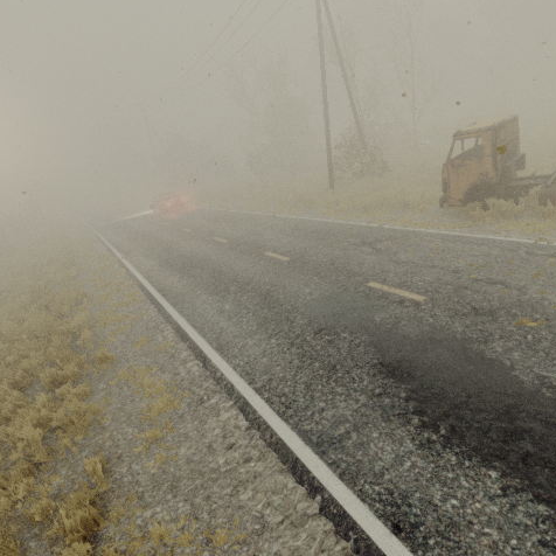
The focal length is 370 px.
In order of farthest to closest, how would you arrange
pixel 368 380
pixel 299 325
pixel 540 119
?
pixel 540 119, pixel 299 325, pixel 368 380

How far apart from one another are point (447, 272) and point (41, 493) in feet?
25.9

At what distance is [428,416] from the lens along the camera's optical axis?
4.39m

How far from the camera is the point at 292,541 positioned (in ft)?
12.1

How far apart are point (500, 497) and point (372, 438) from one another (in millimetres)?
1384

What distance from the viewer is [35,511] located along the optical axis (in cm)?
466

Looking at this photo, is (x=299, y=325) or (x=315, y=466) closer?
(x=315, y=466)

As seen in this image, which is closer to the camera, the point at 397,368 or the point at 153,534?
the point at 153,534

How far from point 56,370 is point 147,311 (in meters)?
3.11

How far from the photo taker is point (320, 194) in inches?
838

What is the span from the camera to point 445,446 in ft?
13.0

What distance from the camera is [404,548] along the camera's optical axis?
126 inches

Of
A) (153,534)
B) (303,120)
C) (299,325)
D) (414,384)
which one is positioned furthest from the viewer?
(303,120)

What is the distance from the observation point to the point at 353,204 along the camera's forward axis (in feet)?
54.4

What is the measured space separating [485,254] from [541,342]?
369cm

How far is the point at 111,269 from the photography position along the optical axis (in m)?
17.3

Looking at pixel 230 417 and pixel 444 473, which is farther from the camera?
pixel 230 417

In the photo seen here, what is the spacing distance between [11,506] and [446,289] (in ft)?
25.4

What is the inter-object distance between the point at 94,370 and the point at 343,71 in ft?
63.5

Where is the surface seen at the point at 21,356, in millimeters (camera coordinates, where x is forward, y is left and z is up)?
(9878, 6636, -2051)

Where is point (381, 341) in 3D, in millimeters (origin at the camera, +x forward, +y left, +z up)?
(6031, -1693, -1041)

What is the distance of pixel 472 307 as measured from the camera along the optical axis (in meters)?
6.23
